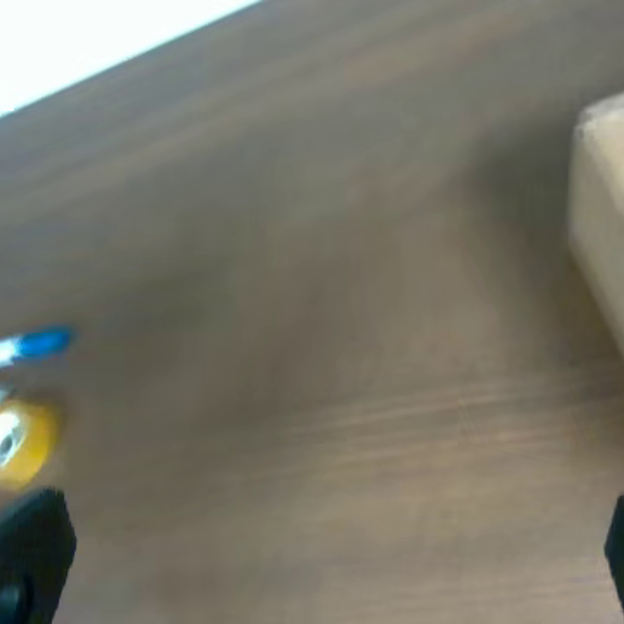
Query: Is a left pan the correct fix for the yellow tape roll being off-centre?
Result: yes
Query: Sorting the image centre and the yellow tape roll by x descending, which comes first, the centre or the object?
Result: the centre
